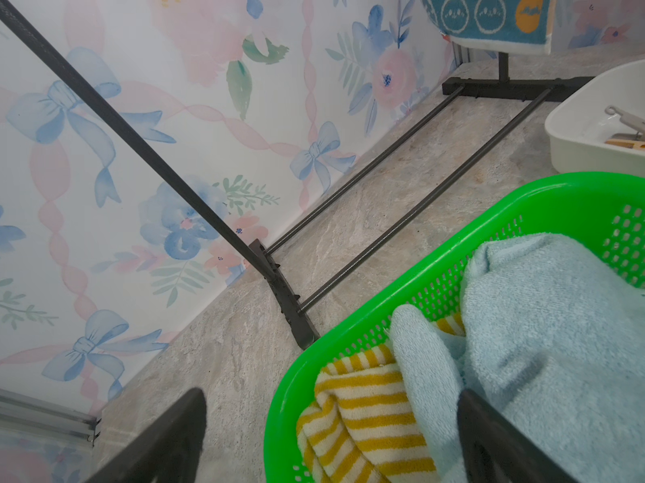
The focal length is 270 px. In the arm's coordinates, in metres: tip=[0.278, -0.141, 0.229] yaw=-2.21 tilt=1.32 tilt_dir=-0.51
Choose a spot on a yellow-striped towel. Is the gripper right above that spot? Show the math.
Yellow-striped towel: at (365, 401)
Where the gripper would land: below the picture
Gap right in the picture ≈ -0.044 m
Gap up in the picture ≈ 0.049 m
Picture right, in the arm's axes = (cos(yaw), sin(yaw)) = (cos(-2.21), sin(-2.21)) = (-0.597, -0.803)
Picture up, in the arm's axes = (-sin(yaw), cos(yaw)) = (0.803, -0.597)
Move = gap right × picture right + gap up × picture up = -0.044 × (-0.597, -0.803) + 0.049 × (0.803, -0.597) = (0.066, 0.006) m
Target = tip + move = (0.278, -0.141) + (0.066, 0.006) = (0.344, -0.135) m
Length of the move = √(0.066² + 0.006²) = 0.066 m
Lined up (within 0.02 m)? 0.066 ≥ 0.02, so no
